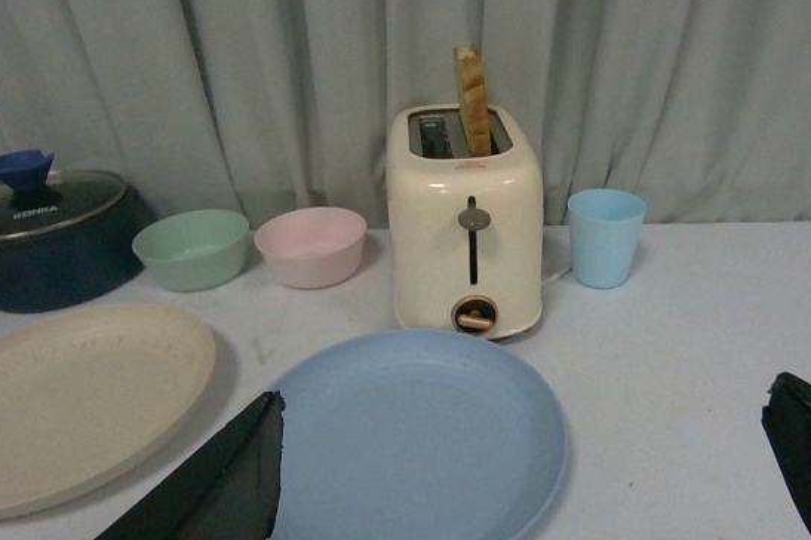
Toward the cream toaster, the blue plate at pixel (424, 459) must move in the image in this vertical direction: up.
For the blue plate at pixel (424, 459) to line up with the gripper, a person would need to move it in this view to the right.
